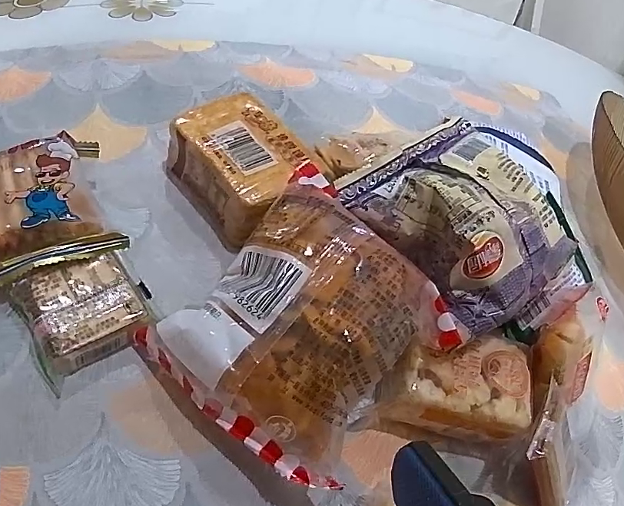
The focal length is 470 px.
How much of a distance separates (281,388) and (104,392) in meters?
0.080

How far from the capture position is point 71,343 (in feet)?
0.565

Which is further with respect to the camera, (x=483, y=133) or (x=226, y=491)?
(x=483, y=133)

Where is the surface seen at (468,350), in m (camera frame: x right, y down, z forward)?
(0.076, 0.043, 0.212)

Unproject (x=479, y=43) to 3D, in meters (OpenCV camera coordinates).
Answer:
(0.226, -0.266, 0.538)

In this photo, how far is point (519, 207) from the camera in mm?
211

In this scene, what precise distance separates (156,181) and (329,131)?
0.124m

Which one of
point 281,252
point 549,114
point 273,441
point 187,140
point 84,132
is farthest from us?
point 549,114

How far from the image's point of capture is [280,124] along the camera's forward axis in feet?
0.843

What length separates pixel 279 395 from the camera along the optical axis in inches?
6.52

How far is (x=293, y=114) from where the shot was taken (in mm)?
314

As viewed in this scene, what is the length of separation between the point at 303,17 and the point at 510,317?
363 mm

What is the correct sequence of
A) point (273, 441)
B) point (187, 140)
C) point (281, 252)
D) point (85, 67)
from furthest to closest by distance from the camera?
point (85, 67) > point (187, 140) > point (281, 252) > point (273, 441)

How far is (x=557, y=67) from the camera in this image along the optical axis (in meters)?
0.602

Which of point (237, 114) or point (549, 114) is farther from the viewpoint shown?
point (549, 114)

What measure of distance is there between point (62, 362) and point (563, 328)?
9.51 inches

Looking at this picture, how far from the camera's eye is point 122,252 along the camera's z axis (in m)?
0.220

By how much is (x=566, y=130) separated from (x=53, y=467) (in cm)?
53.3

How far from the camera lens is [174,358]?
0.174m

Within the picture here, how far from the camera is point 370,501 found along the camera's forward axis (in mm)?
191

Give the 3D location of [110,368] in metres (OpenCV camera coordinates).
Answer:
(-0.087, 0.050, 0.188)

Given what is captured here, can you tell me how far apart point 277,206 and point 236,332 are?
0.223ft

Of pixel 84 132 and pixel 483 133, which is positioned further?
pixel 483 133
